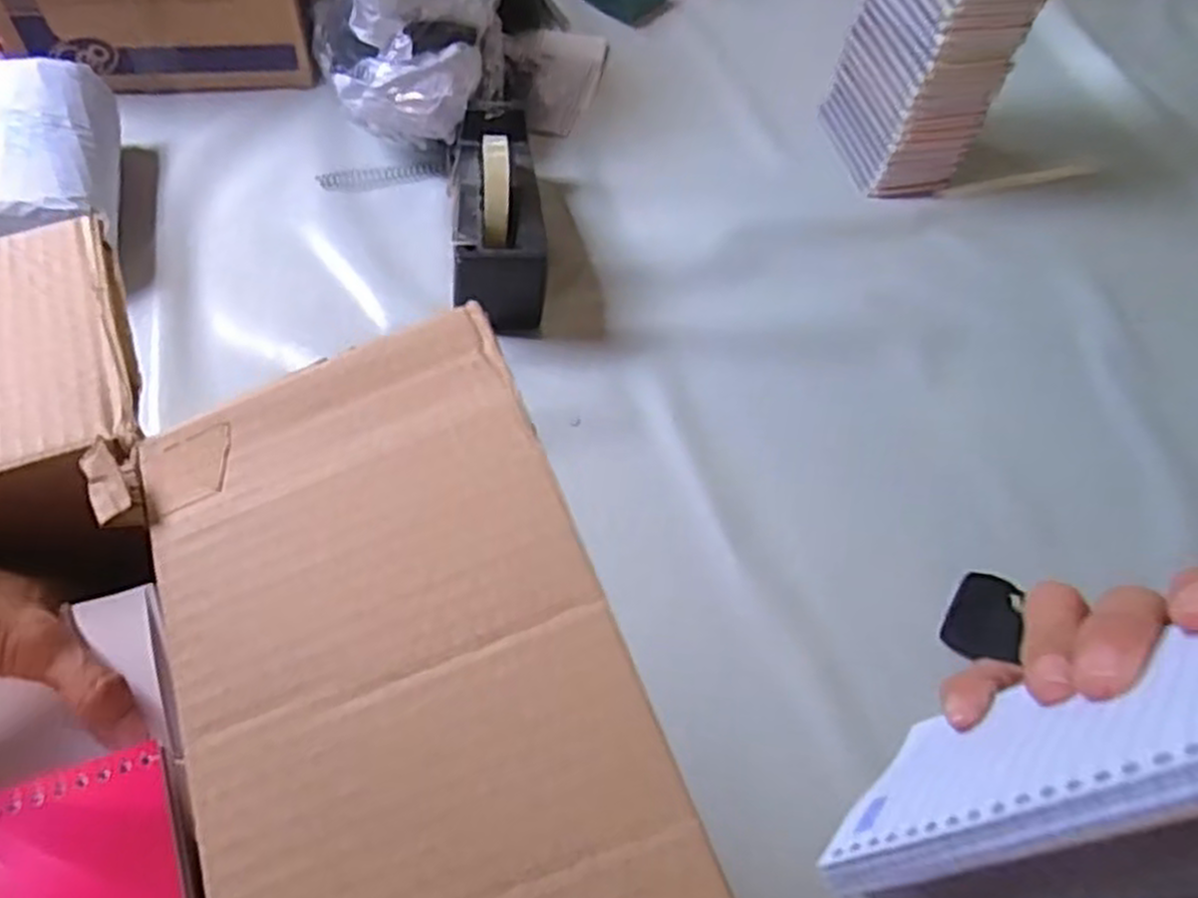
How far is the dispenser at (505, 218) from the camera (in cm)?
69.6
